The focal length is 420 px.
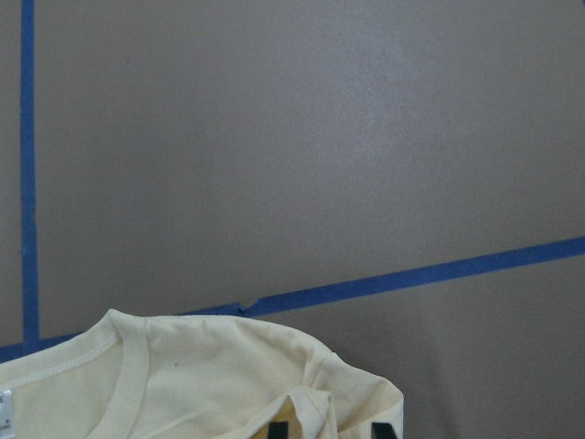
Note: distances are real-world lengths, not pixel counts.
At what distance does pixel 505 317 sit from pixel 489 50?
0.18 metres

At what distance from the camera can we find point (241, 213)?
0.27 metres

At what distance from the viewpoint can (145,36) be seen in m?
0.31

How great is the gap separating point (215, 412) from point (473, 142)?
8.85 inches

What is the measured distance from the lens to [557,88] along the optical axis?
27.5cm

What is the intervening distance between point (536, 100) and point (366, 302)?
172 millimetres

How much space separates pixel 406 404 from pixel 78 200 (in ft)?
0.77

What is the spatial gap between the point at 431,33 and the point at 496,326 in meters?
0.20

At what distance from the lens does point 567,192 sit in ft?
0.84

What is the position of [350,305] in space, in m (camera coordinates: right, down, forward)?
(0.033, 0.051, 0.247)

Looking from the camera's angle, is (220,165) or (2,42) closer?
(220,165)

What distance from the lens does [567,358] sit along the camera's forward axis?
0.23m

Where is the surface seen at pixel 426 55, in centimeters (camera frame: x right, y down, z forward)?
(9.0, -11.1, 28.7)

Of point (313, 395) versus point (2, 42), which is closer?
point (313, 395)

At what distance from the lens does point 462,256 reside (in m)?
0.25

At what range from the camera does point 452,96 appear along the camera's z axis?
0.911 ft

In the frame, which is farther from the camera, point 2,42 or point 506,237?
point 2,42

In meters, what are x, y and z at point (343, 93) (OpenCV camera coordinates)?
(0.033, -0.084, 0.284)

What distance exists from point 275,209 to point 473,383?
0.15 m

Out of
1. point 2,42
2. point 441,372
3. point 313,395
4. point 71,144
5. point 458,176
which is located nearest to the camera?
point 313,395

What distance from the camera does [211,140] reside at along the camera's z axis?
281 mm

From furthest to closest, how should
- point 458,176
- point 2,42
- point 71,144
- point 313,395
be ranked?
1. point 2,42
2. point 71,144
3. point 458,176
4. point 313,395

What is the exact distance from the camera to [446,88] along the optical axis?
280 millimetres
